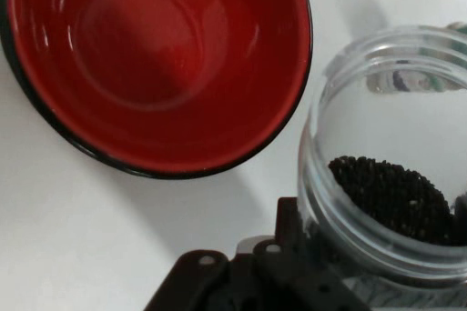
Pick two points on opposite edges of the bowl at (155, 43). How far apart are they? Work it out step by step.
Real size ≈ 15.0 cm
Opposite edges: (7, 60), (310, 60)
Size in the image = 310 - 7 = 303 px
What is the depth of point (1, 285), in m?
0.284
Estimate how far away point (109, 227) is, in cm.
31.1
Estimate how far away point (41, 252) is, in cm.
29.4
